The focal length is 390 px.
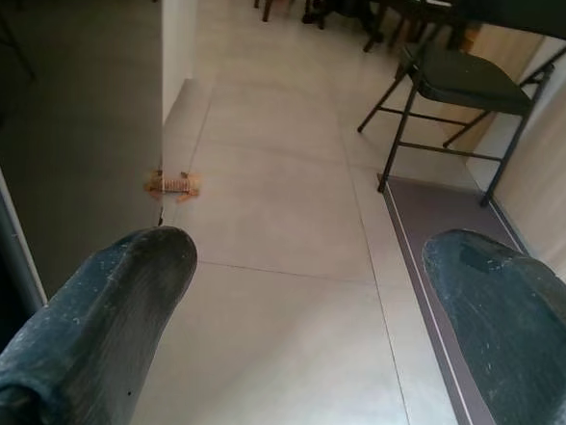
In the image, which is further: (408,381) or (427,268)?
(408,381)

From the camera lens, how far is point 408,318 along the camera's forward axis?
102.0 centimetres

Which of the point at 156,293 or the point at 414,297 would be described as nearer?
the point at 156,293

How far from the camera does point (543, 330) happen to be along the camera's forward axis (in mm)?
64

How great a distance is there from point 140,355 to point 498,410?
69mm

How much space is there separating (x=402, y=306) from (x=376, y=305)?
0.08 m

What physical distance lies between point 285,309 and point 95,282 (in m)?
0.92

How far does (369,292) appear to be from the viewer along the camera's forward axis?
3.454 feet

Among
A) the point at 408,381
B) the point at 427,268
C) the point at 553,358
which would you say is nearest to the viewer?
the point at 553,358

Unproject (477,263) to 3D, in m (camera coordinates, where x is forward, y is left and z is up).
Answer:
(0.082, -0.040, -0.011)

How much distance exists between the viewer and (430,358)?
953 mm

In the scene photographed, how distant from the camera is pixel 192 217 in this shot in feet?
3.64

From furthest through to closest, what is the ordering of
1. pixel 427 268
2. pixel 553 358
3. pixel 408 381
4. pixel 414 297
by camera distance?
pixel 414 297 > pixel 408 381 > pixel 427 268 > pixel 553 358

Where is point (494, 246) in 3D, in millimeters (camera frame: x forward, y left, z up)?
(82, -44, -7)

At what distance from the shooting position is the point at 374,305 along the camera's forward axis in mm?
1026

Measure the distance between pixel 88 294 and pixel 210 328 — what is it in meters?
0.86

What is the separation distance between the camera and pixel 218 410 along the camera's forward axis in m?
0.78

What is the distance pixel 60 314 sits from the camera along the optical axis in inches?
2.38

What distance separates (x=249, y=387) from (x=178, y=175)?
2.247ft

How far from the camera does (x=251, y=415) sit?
2.565ft

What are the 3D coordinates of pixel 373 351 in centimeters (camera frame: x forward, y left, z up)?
(93.1, -21.6, -32.8)

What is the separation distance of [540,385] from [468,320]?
0.02 meters
